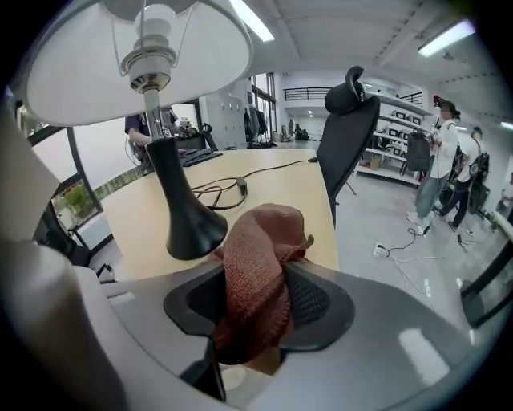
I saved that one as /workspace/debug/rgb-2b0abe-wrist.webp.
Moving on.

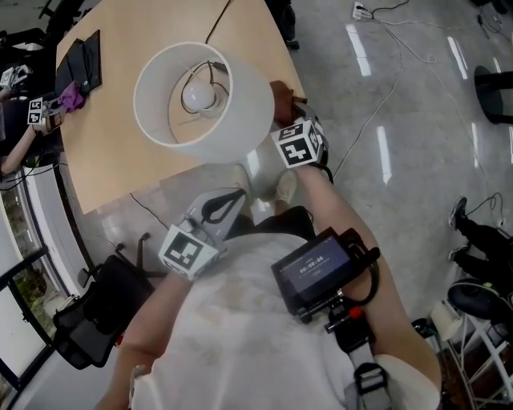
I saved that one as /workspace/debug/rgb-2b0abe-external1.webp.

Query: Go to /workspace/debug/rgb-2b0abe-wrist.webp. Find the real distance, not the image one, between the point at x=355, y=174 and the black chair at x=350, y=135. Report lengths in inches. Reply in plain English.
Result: Looks like 107.1 inches.
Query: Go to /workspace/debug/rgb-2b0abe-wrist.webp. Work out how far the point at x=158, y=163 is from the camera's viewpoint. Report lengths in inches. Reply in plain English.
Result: Roughly 4.0 inches from the viewpoint.
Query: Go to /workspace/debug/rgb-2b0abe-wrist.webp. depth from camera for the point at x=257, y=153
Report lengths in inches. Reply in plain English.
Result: The point at x=257, y=153 sits about 29.5 inches away.
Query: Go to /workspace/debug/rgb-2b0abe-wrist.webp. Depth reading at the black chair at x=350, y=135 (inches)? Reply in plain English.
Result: Its depth is about 13.3 inches.
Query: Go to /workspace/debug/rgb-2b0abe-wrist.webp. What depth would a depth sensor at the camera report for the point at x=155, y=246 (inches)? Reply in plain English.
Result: The point at x=155, y=246 sits about 6.1 inches away.
